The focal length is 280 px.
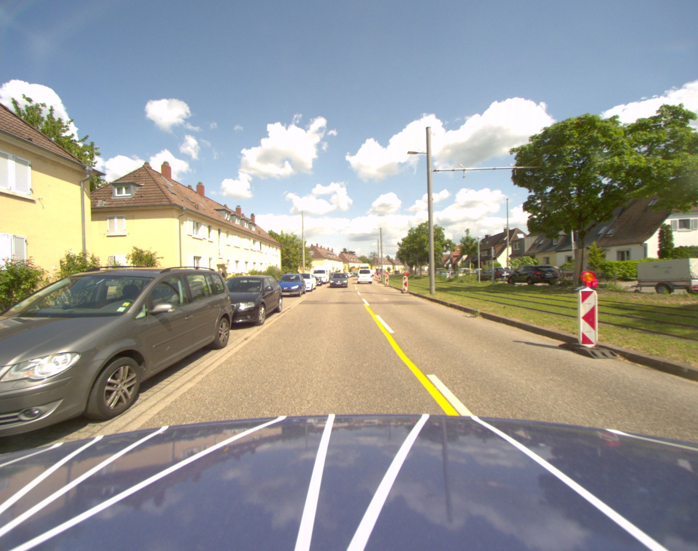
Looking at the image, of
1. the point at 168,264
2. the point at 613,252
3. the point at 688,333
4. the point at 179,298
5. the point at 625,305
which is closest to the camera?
the point at 179,298

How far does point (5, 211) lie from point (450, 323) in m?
15.4

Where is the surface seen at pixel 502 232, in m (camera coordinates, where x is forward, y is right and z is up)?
(64.10, 33.65, 9.48)

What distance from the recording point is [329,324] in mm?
8927

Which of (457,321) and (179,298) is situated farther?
(457,321)

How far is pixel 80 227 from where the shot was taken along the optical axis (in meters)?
11.6

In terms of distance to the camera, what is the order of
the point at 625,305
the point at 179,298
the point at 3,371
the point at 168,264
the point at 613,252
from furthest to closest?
the point at 613,252 > the point at 168,264 > the point at 625,305 > the point at 179,298 > the point at 3,371

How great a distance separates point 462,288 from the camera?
22.0 metres

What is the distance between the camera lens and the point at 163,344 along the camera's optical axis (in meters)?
3.60

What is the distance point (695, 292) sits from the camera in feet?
39.1

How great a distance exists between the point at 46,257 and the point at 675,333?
19732 mm

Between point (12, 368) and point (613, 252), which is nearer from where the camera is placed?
point (12, 368)

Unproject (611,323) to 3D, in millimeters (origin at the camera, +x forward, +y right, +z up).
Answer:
(7842, 6910, -1287)

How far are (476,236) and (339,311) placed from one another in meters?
27.3

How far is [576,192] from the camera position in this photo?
814 inches

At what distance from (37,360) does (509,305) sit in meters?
13.0

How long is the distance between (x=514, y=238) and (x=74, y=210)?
5596 centimetres

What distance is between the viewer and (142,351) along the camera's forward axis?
323 centimetres

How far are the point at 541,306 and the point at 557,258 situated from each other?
3501cm

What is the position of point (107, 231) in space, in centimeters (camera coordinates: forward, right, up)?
(1904, -1755, 319)

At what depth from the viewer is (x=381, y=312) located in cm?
1094

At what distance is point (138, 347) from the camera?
125 inches
